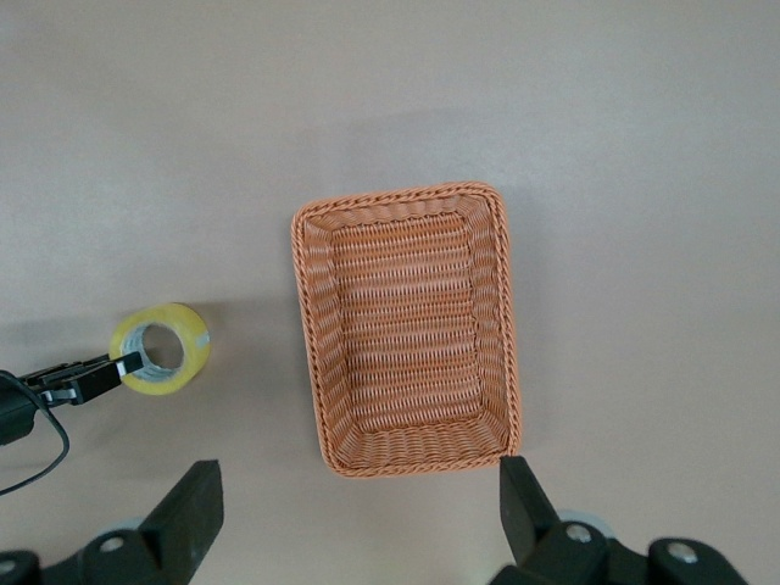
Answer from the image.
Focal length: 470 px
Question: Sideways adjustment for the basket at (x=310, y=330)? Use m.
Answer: 0.083 metres to the left

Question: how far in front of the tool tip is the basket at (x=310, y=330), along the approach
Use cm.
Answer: 39.1 centimetres

